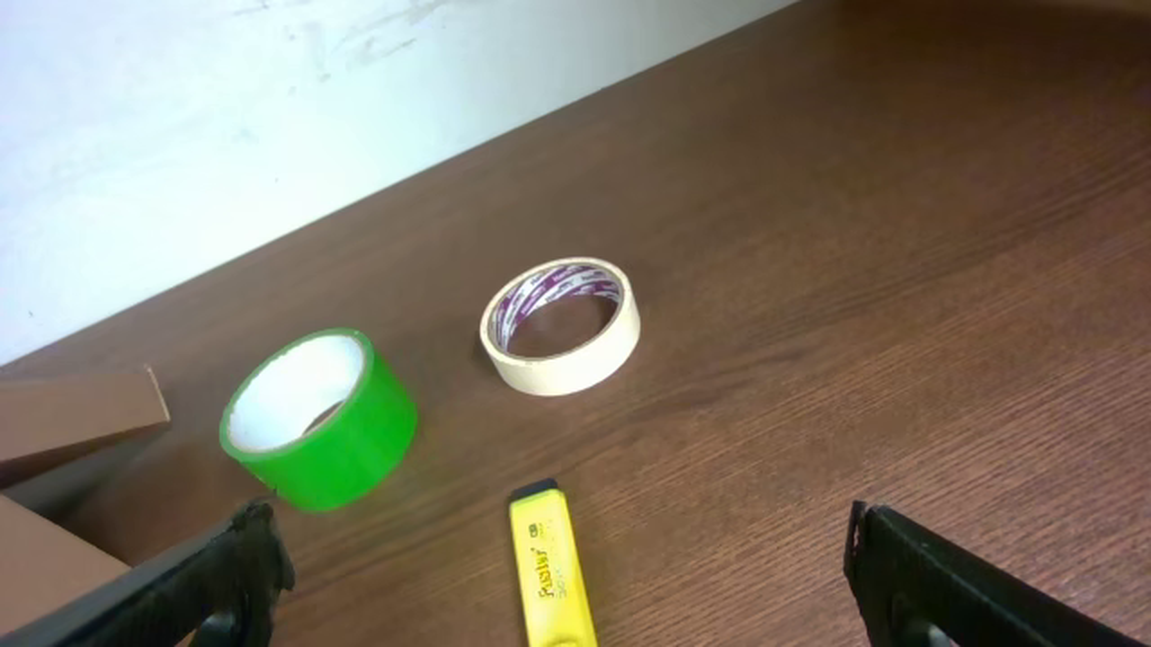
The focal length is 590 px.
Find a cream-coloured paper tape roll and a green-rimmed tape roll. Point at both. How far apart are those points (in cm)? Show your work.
Cream-coloured paper tape roll: at (562, 374), depth: about 31.1 cm
Green-rimmed tape roll: at (333, 441), depth: about 28.4 cm
Gap in the image plane: about 11.5 cm
Depth gap = 31.1 - 28.4 = 2.7 cm
Distance = sqrt(gap in the image plane^2 + depth gap^2) = sqrt(11.5^2 + 2.7^2) = 11.8 cm
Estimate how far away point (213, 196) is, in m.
0.55
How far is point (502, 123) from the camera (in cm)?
60.6
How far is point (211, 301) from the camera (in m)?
0.53
